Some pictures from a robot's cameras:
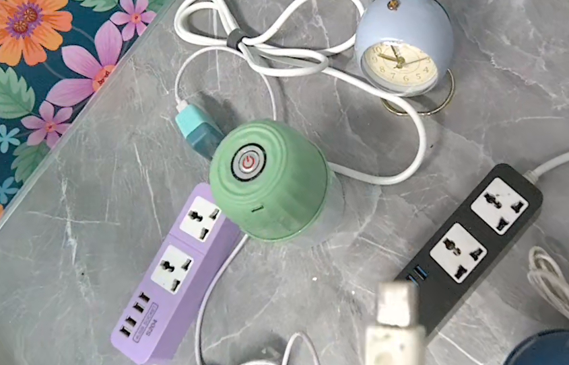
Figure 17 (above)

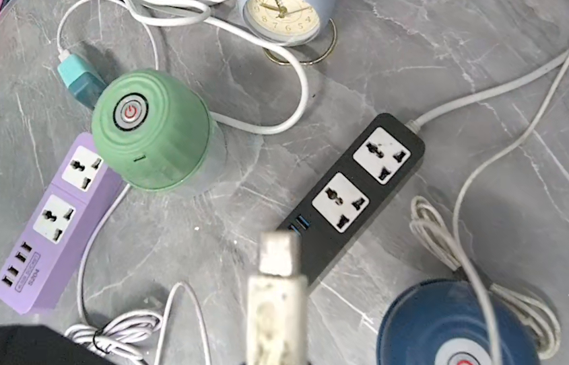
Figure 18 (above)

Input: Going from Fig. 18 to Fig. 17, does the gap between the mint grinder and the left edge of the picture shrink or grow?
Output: grow
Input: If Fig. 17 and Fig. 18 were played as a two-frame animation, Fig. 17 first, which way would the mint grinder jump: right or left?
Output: left
